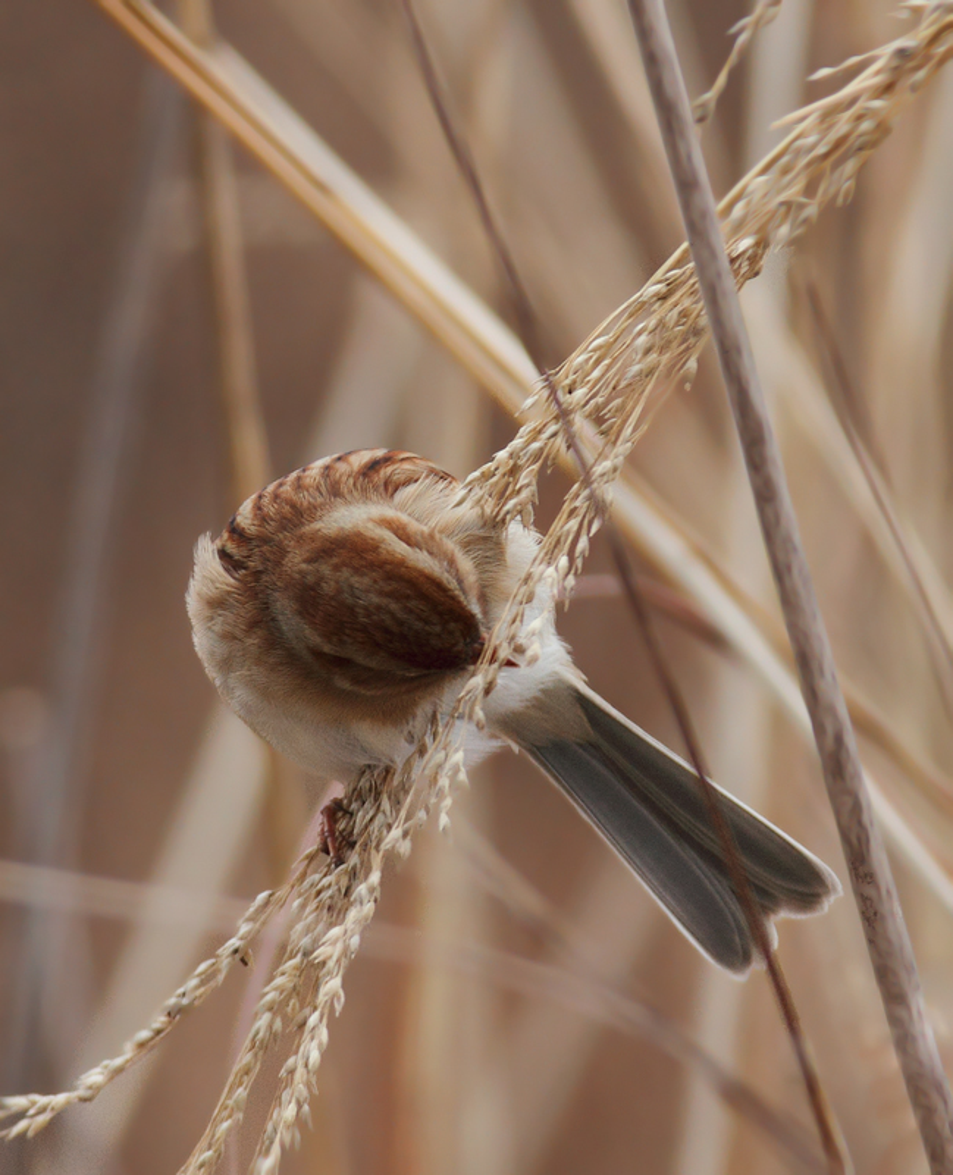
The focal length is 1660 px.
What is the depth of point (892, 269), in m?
0.272
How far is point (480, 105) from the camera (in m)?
0.295
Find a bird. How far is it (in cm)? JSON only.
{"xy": [407, 644], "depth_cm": 23.9}
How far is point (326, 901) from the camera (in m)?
0.206
